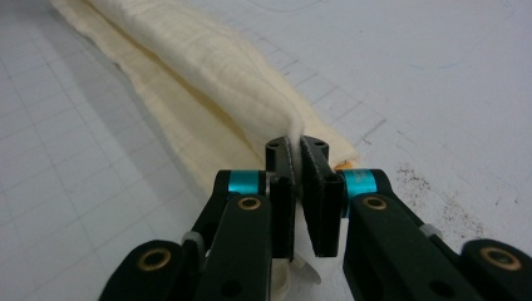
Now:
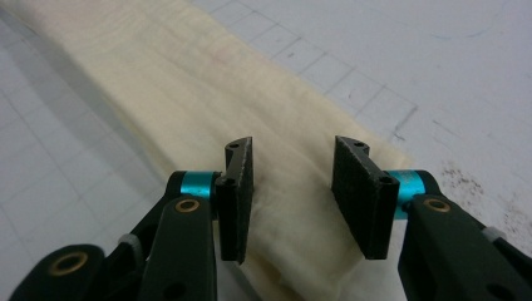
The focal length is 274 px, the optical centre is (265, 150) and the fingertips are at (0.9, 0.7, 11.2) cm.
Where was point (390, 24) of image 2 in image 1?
[375, 54]
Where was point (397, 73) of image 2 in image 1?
[373, 92]
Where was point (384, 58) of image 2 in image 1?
[365, 80]
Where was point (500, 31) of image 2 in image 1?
[468, 65]
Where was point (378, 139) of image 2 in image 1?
[347, 142]
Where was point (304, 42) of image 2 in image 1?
[299, 64]
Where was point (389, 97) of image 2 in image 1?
[363, 110]
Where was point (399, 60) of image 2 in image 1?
[377, 83]
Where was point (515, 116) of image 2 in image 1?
[469, 132]
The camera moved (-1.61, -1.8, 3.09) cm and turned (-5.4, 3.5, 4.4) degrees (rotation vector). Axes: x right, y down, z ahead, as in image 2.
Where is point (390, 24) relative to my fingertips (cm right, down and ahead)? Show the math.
In image 1: (375, 54)
Lens distortion: small
Corrected for the turn = (375, 54) rotated by (5.4, -3.5, -4.4) degrees = (351, 19)
Parallax in x = 351 - 390 = -39 px
Pixels from centre = 351 - 265 = 86 px
Depth = (focal length * move right - pixels from centre * move ahead) / parallax = (274 * (-1.61) - 86 * 3.09) / (-39) = (-441.14 - 265.74) / (-39) = -706.88 / (-39) = 18.1 cm
Right of the camera = (x - centre x) * depth / focal length = (390 - 265) * 18.1 / 274 = 8.3 cm
Down from the camera = (y - centre y) * depth / focal length = (24 - 150) * 18.1 / 274 = -8.3 cm
Offset = (right, down, depth) - fingertips = (8.3, -8.3, 18.1) - (0.9, 0.7, 11.2) = (7.4, -9.0, 6.9) cm
Between the fingers? no
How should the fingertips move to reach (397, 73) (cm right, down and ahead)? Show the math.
In image 1: (373, 92)
Lens distortion: small
Corrected for the turn = (373, 92) rotated by (5.4, -3.5, -4.4) degrees = (351, 58)
Parallax in x = 351 - 397 = -46 px
Pixels from centre = 351 - 265 = 86 px
Depth = (focal length * move right - pixels from centre * move ahead) / parallax = (274 * (-1.61) - 86 * 3.09) / (-46) = (-441.14 - 265.74) / (-46) = -706.88 / (-46) = 15.4 cm
Right of the camera = (x - centre x) * depth / focal length = (397 - 265) * 15.4 / 274 = 7.4 cm
Down from the camera = (y - centre y) * depth / focal length = (73 - 150) * 15.4 / 274 = -4.3 cm
Offset = (right, down, depth) - fingertips = (7.4, -4.3, 15.4) - (0.9, 0.7, 11.2) = (6.5, -5.0, 4.2) cm
Between the fingers? no
